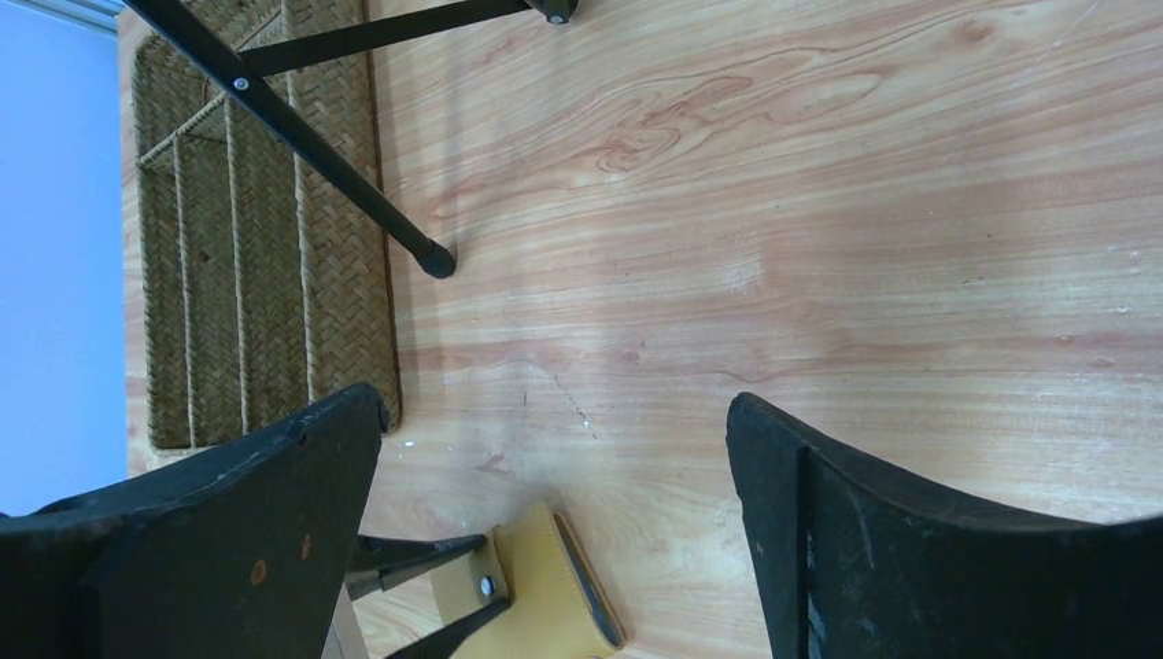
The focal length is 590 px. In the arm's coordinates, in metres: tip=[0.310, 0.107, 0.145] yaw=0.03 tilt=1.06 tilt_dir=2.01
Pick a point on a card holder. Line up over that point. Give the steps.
Card holder: pixel (556, 604)
Spot straight below the gripper: (738, 379)
Offset right in the image ≈ -0.091 m
Offset up in the image ≈ -0.113 m
Image right, in the arm's axes = (cos(yaw), sin(yaw)) = (cos(0.03), sin(0.03)) = (1.000, 0.030)
Image up, in the arm's axes = (-sin(yaw), cos(yaw)) = (-0.030, 1.000)
Move = offset right · image right + offset up · image up = -0.091 · (1.000, 0.030) + (-0.113) · (-0.030, 1.000) = (-0.088, -0.116) m
Target = tip + move = (0.310, 0.107) + (-0.088, -0.116) = (0.222, -0.009) m
Length of the move = √((-0.088)² + (-0.116)²) = 0.146 m
Lined up before the move (within 0.02 m)? 0.146 ≥ 0.02, so no
